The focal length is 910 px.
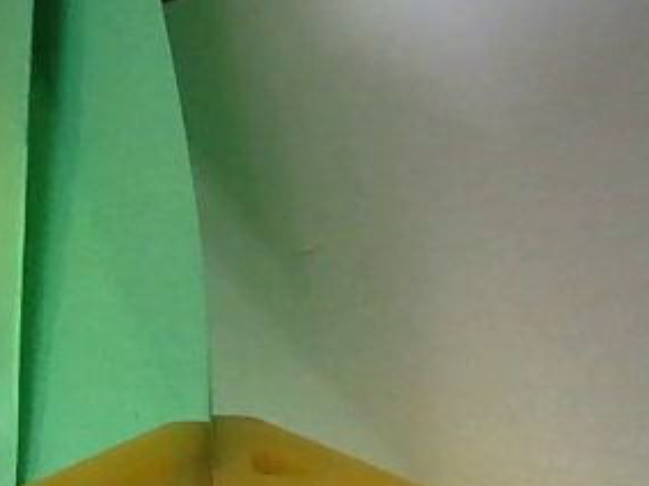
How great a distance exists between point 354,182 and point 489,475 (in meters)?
0.032

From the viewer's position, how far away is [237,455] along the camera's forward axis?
0.084 m

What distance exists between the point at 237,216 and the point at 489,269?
0.034 metres

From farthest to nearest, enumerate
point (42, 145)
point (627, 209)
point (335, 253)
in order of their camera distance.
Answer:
point (42, 145), point (335, 253), point (627, 209)

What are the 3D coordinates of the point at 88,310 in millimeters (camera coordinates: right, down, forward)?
(-35, 10, 131)

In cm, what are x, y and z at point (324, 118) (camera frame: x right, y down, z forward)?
(0.0, -1.4, 10.0)

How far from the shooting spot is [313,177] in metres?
0.102

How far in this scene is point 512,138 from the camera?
8.7 centimetres

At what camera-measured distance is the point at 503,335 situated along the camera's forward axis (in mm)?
91

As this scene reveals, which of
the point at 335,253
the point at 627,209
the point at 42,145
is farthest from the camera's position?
the point at 42,145

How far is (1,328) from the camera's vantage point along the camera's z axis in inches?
5.76

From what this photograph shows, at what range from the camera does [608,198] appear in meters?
0.082

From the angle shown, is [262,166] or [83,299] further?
[83,299]

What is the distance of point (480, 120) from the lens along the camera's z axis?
8.8 cm

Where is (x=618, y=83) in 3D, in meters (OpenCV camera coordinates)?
(0.025, -0.014, 0.080)

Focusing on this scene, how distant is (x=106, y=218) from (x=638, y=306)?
0.231 feet

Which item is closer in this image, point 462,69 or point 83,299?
point 462,69

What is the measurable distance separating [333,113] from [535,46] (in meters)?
0.024

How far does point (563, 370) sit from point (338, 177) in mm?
30

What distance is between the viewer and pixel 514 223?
8.8 centimetres

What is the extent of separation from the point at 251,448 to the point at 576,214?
3.6 centimetres

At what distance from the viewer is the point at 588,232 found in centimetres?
8.4
